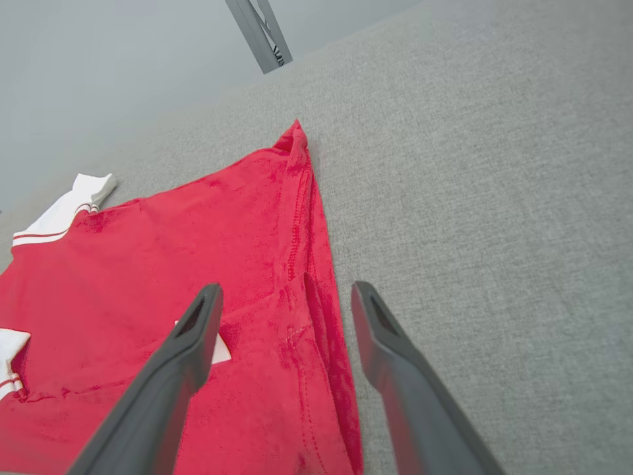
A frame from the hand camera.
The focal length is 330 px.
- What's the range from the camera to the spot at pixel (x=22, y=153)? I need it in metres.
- approx. 0.766 metres
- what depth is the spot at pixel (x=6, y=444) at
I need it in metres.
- approx. 0.212 metres
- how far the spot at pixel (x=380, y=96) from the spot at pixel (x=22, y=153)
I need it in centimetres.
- approx. 96.3 centimetres
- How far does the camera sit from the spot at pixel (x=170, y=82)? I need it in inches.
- approx. 26.0 inches
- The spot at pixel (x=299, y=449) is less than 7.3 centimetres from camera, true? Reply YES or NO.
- NO
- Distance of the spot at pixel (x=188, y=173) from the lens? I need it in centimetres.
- approx. 31.3 centimetres
